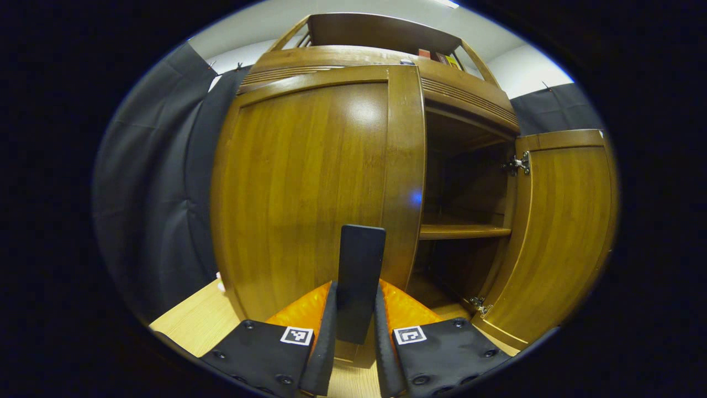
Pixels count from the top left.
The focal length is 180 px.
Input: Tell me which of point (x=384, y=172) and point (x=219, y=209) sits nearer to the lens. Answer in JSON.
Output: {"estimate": "point (x=384, y=172)"}
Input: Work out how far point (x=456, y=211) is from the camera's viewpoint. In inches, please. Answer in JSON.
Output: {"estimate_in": 19.4}
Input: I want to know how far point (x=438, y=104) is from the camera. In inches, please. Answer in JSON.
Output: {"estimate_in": 8.9}
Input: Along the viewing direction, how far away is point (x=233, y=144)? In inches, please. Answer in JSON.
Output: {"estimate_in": 7.5}
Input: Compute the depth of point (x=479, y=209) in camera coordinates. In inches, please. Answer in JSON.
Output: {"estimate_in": 14.9}
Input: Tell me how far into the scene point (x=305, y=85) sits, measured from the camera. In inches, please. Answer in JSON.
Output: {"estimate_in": 6.3}
